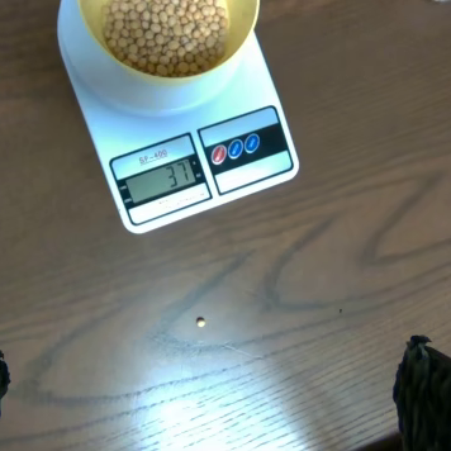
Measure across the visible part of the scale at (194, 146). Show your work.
Real size ≈ 15.0 cm
Opposite edges: (86, 120), (262, 57)
Size in the image = sqrt((262 - 86)^2 + (120 - 57)^2) = 187 px
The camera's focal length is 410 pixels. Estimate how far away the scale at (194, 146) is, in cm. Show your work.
Depth = focal length * real size / size in the image = 410 * 15.0 / 187 = 32.9 cm
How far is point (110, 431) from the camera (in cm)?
33.2
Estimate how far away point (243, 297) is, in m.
0.35
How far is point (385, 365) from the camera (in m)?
0.36
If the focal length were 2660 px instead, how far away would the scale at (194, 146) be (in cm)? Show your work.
Depth = focal length * real size / size in the image = 2660 * 15.0 / 187 = 213.4 cm
